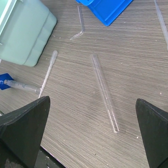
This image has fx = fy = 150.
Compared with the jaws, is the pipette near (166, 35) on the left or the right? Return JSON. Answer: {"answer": "right"}
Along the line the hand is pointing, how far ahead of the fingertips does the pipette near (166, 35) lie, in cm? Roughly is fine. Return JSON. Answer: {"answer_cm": 16}
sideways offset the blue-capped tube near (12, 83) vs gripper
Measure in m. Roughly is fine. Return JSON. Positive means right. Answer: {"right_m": -0.25}
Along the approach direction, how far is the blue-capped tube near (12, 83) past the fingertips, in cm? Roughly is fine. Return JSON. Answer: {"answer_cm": 22}
